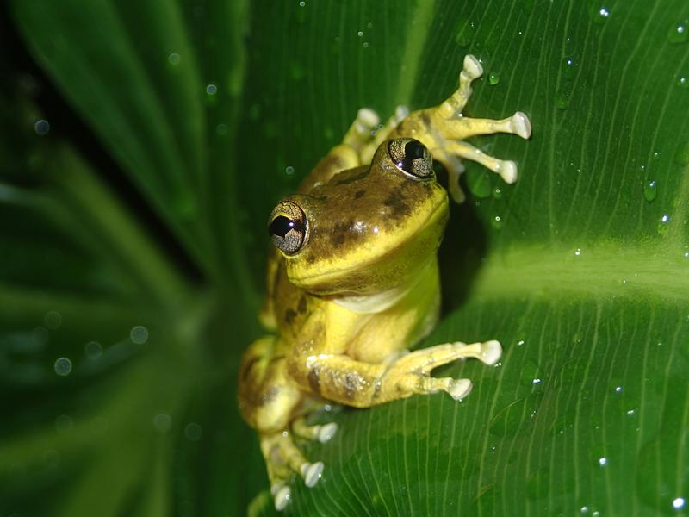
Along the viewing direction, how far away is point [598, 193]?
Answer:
Approximately 3.5 inches
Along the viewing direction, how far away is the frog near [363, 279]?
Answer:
Approximately 3.8 inches
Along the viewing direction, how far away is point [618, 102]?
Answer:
Approximately 3.4 inches
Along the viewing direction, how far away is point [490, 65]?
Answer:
Approximately 3.7 inches
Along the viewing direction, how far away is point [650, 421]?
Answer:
Approximately 3.1 inches
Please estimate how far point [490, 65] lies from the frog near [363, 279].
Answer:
Approximately 0.8 inches
